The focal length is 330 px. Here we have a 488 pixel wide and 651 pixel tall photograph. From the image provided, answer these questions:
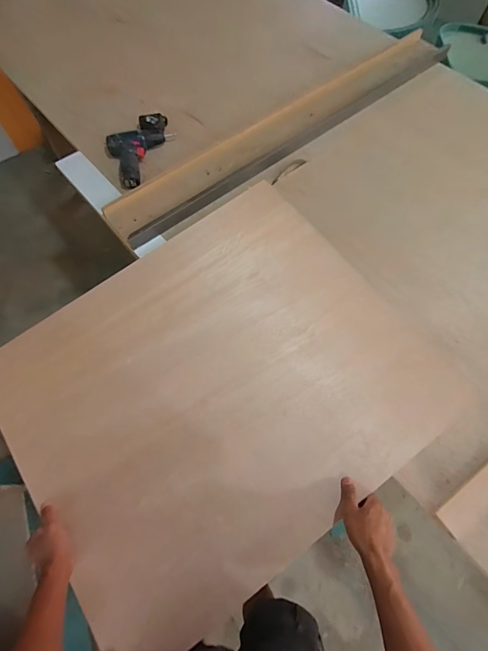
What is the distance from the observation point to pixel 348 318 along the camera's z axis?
29.27 inches

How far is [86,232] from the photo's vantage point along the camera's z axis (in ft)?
6.054

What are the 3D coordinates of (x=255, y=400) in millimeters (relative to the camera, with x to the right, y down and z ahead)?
(25, 159, 690)

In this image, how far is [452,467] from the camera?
65.0 centimetres

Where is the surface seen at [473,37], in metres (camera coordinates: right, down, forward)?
(1.246, -1.565, 1.895)

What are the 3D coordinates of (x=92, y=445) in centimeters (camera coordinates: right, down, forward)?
(-31.6, 25.1, 67.5)

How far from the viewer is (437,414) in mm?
680

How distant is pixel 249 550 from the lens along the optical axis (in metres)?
0.586

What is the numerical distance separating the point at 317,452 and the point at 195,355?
32.3cm

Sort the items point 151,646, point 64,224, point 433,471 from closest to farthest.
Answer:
1. point 151,646
2. point 433,471
3. point 64,224

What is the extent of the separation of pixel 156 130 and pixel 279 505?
101.6cm

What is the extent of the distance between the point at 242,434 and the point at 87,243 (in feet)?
5.189

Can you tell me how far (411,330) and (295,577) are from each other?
105.0cm

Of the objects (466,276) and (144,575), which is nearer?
(144,575)

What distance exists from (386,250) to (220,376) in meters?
0.646

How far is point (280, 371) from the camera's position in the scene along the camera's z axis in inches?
27.95

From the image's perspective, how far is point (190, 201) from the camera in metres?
0.891

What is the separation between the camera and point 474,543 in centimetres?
59.4

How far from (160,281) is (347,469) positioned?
0.577 meters

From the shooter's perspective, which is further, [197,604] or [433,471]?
[433,471]

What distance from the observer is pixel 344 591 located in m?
1.185

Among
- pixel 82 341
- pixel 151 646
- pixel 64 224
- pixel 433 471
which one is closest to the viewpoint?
pixel 151 646
